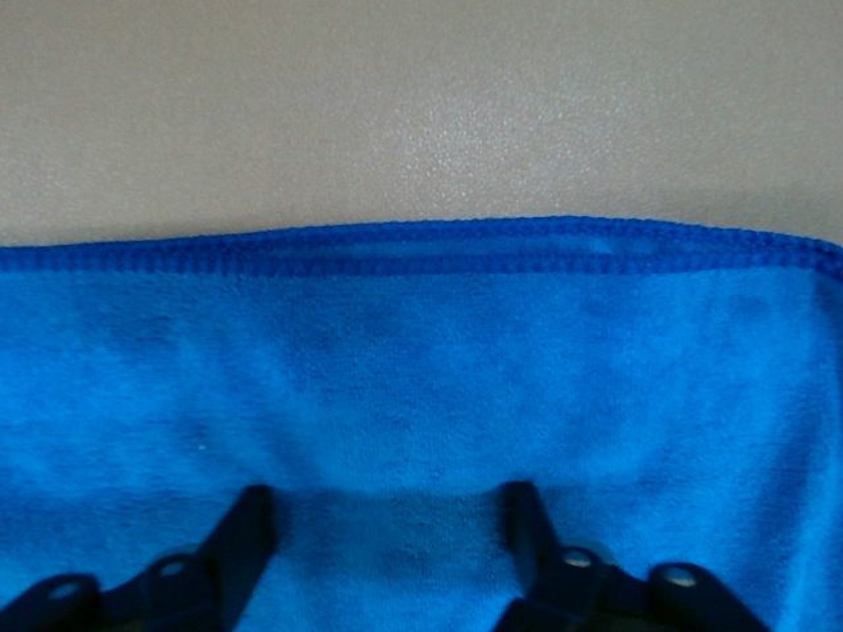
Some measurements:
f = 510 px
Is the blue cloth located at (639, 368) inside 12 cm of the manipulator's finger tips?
Yes
